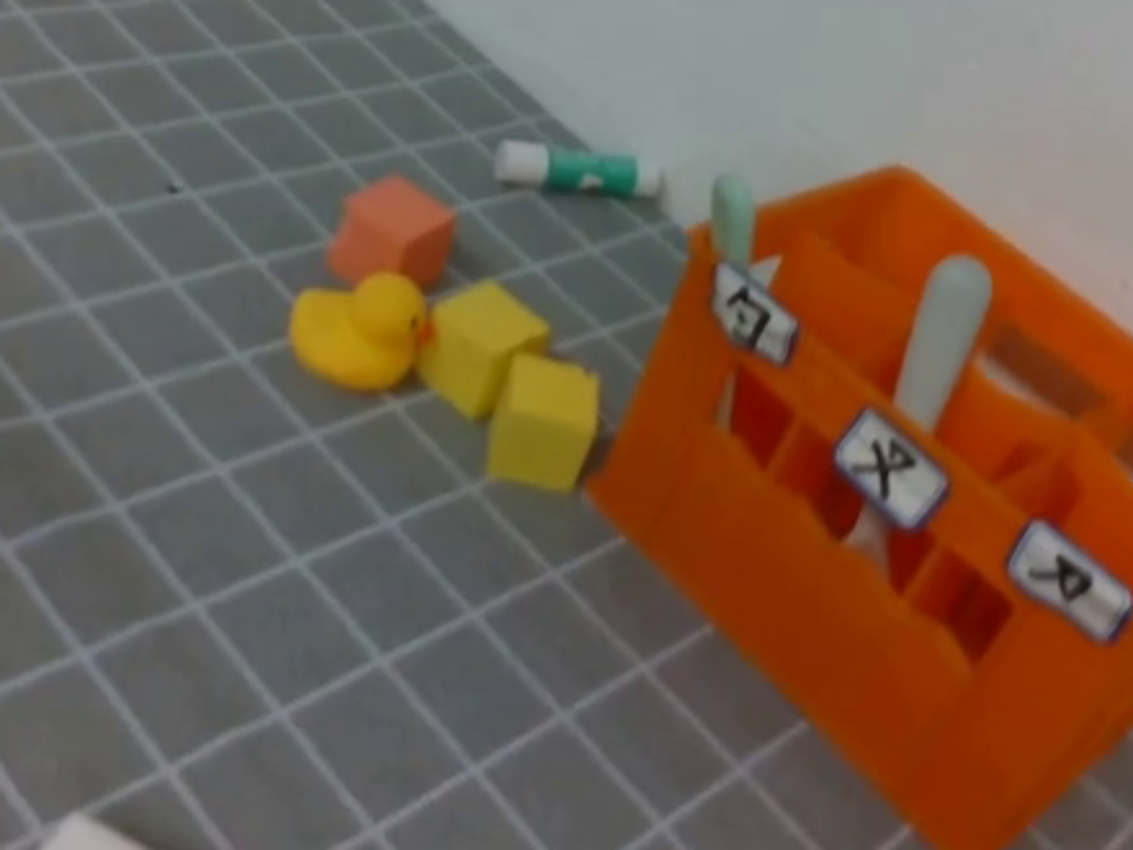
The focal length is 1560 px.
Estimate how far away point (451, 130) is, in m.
0.79
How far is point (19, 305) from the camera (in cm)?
58.6
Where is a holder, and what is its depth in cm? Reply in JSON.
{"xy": [861, 629], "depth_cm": 52.2}
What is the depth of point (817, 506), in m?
0.53
